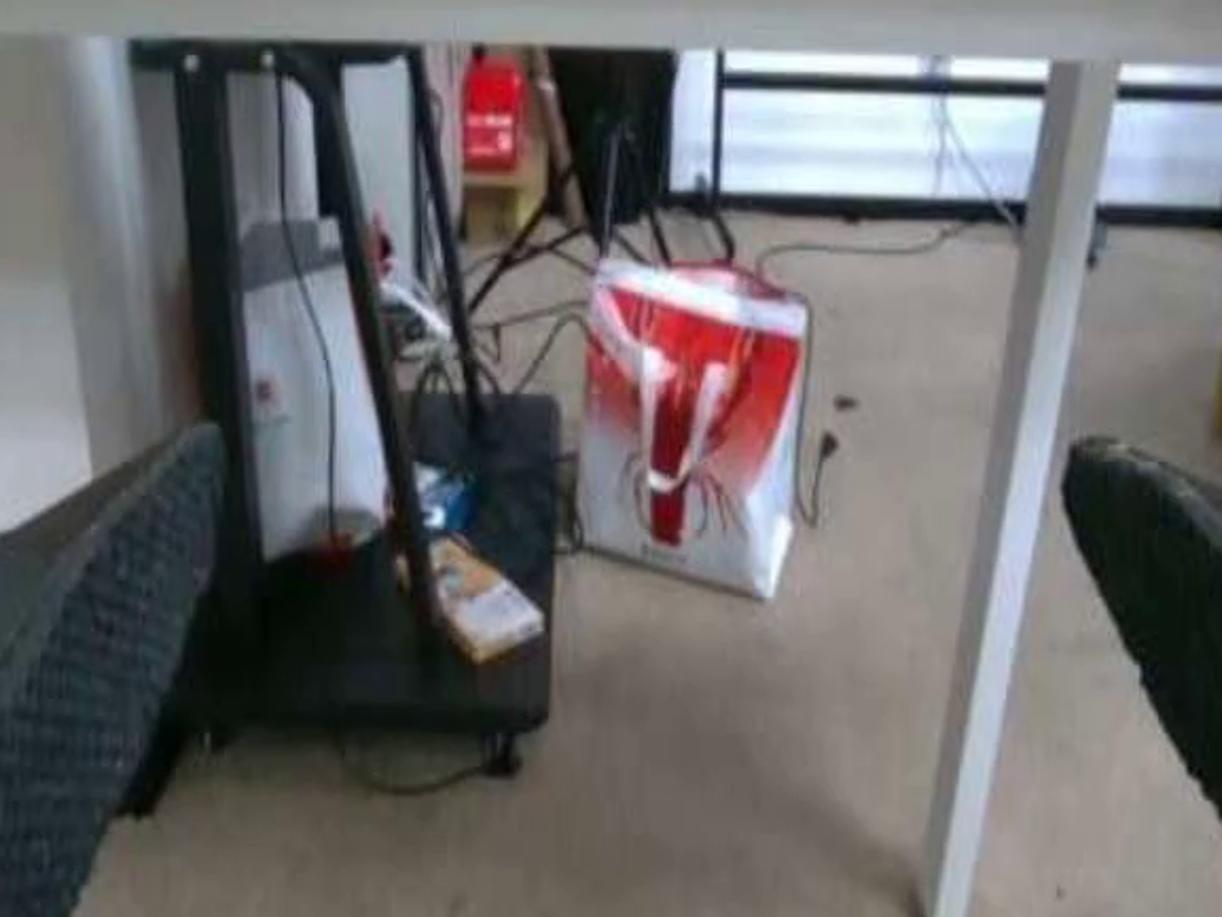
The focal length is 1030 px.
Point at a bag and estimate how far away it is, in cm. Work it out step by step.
Location: (693, 365)
Edges: (583, 420), (799, 436)
Apparent size = √((799 − 583)² + (436 − 420)²) = 217 px
True size ≈ 29.1 cm
Depth = focal length × true size / apparent size = 1030 × 29.1 / 217 = 138.1 cm
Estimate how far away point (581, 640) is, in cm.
132.0
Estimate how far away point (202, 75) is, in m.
0.96
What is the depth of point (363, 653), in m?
1.15
